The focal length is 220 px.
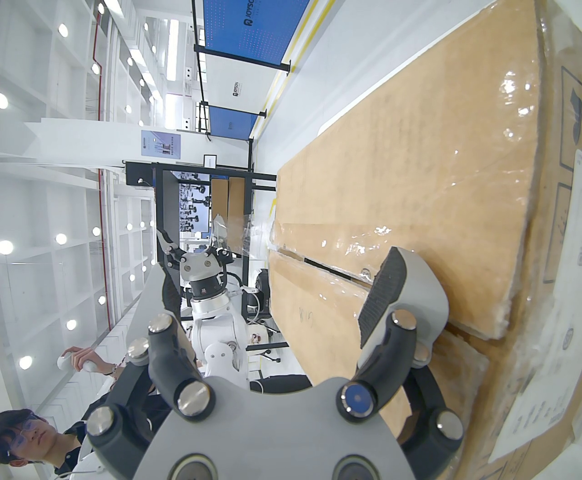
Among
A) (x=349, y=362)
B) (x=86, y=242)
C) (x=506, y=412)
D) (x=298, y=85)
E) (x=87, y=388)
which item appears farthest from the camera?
(x=86, y=242)

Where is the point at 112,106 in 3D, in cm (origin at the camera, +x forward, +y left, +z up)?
(366.1, 313.4, 227.4)

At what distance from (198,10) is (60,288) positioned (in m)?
4.169

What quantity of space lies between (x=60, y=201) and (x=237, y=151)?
296.9cm

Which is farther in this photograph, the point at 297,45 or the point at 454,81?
the point at 297,45

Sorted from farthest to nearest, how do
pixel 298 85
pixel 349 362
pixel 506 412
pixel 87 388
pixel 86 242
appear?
pixel 86 242 > pixel 87 388 > pixel 298 85 > pixel 349 362 > pixel 506 412

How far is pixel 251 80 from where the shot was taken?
231.5 cm

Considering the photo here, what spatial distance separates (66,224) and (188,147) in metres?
2.453

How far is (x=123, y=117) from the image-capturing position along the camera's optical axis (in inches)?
157.29

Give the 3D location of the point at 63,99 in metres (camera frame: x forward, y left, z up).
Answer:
(3.024, 3.456, 2.075)

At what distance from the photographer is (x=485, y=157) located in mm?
74

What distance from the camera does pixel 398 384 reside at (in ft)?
0.207

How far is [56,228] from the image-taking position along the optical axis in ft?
10.490

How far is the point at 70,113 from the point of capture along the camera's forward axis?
321.6 cm

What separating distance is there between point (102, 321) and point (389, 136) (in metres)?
5.683

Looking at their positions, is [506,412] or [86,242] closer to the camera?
[506,412]

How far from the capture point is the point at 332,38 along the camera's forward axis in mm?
1409

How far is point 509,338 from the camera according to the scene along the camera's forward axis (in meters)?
0.069

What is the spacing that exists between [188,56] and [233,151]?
2.721m

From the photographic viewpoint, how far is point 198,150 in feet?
10.571

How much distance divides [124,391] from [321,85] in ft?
6.039

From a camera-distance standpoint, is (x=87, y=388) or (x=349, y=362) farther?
(x=87, y=388)

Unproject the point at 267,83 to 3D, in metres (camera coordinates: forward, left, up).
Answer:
(2.367, 0.244, 1.665)
